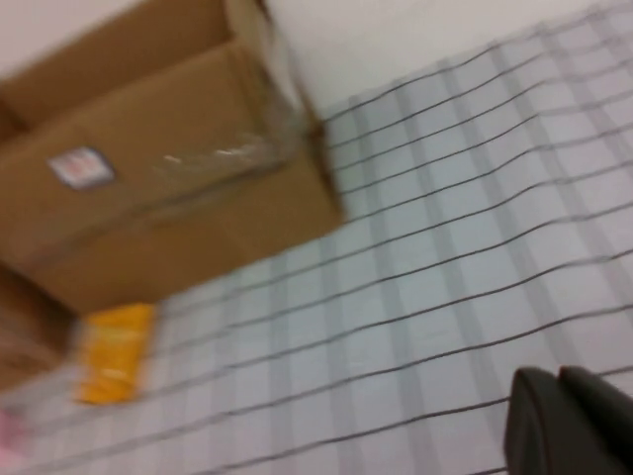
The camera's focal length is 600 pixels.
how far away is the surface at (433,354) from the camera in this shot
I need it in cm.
I'd estimate 40.2 centimetres.
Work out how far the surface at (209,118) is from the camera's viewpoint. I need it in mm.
Its depth is about 425 millimetres.
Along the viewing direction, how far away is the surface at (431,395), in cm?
Approximately 38.3 centimetres.
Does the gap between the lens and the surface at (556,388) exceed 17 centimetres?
no
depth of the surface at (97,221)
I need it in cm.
48.6 centimetres.
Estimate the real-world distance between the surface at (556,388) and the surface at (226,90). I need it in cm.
About 35.1 centimetres.
